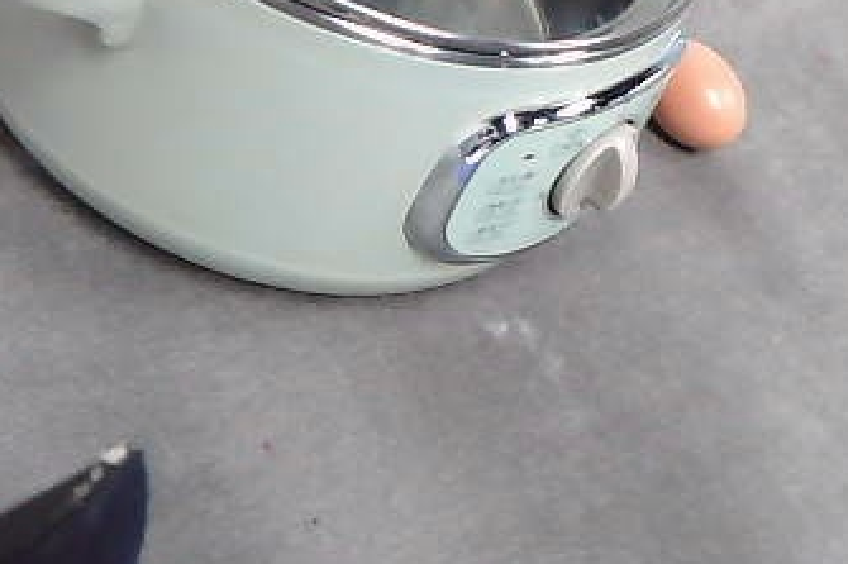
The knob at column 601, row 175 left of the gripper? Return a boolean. False
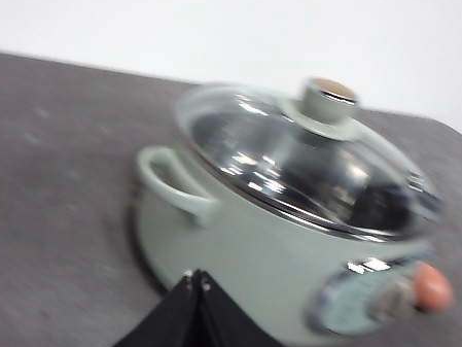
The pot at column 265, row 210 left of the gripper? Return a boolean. False
